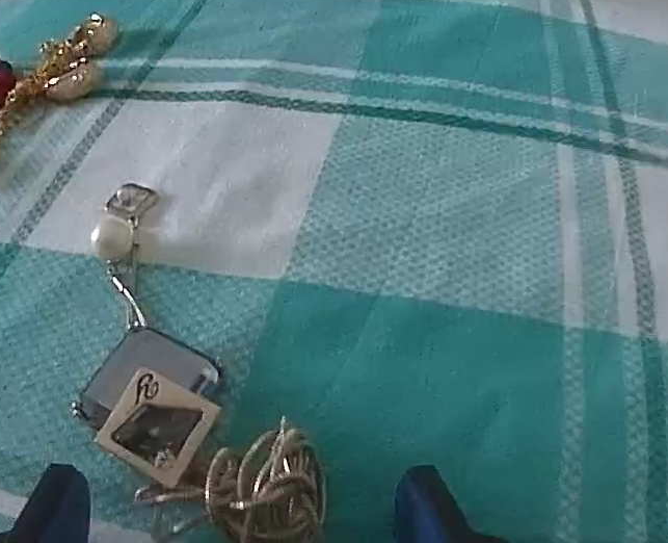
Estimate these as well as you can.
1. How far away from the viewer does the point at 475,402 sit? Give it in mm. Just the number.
138
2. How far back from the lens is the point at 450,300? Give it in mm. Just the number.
157
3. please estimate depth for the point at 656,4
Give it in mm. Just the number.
284
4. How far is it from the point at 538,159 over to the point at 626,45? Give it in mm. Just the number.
108
